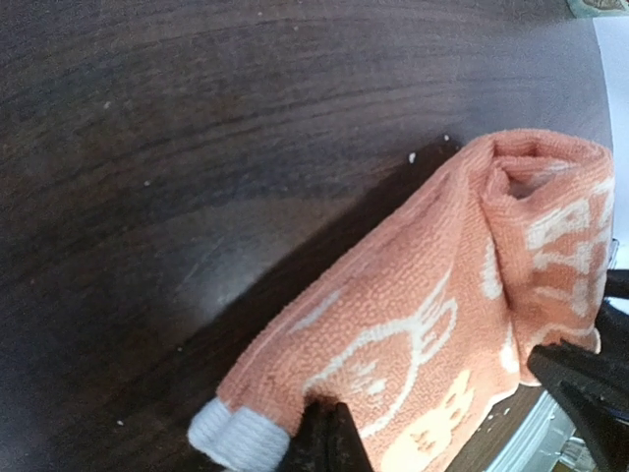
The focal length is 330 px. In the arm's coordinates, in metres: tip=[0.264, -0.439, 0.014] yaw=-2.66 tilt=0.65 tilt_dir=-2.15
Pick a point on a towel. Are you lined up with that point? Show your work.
Towel: pixel (418, 331)
Going straight down, the gripper lands at: (314, 406)
Error right in the image ≈ 0.026 m
Error up in the image ≈ 0.027 m
Image right, in the arm's axes = (cos(yaw), sin(yaw)) = (cos(-2.66), sin(-2.66)) = (-0.886, -0.463)
Image up, in the arm's axes = (-sin(yaw), cos(yaw)) = (0.463, -0.886)
Move = error right × image right + error up × image up = 0.026 × (-0.886, -0.463) + 0.027 × (0.463, -0.886) = (-0.011, -0.036) m
Target = tip + move = (0.264, -0.439) + (-0.011, -0.036) = (0.253, -0.475) m
Distance to move = √((-0.011)² + (-0.036)²) = 0.038 m
Lined up (within 0.02 m)? 0.038 ≥ 0.02, so no
